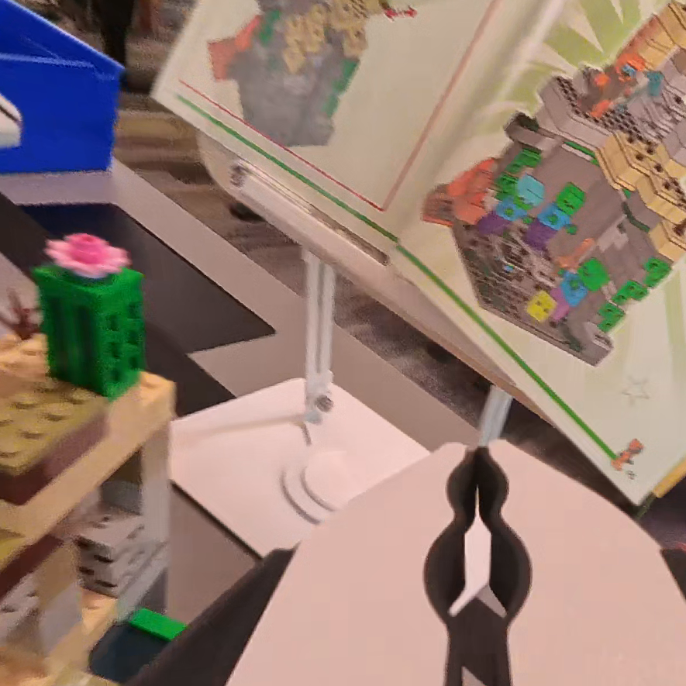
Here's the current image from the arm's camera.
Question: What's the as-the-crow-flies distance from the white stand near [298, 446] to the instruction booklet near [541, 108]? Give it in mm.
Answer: 278

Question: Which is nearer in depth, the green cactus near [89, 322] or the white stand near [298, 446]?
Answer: green cactus

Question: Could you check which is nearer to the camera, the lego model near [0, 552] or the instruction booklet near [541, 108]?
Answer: lego model

